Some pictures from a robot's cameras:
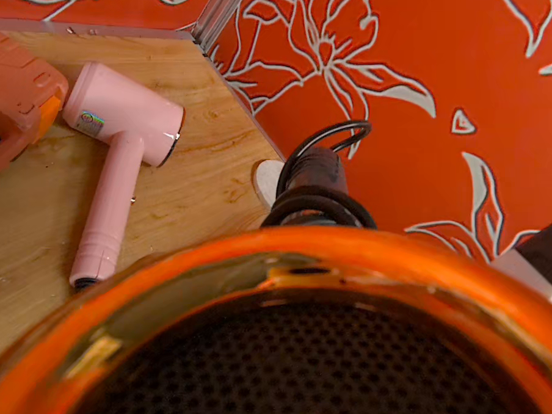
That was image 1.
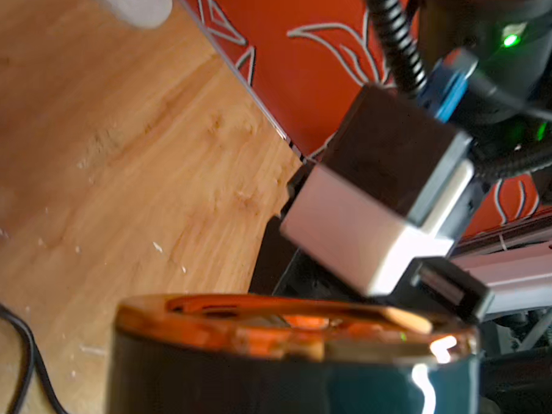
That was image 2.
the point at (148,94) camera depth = 463 millimeters
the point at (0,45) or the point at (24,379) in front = The point at (24,379)
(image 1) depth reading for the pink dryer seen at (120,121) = 451 millimeters
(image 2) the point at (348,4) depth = 587 millimeters
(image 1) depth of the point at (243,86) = 832 millimeters
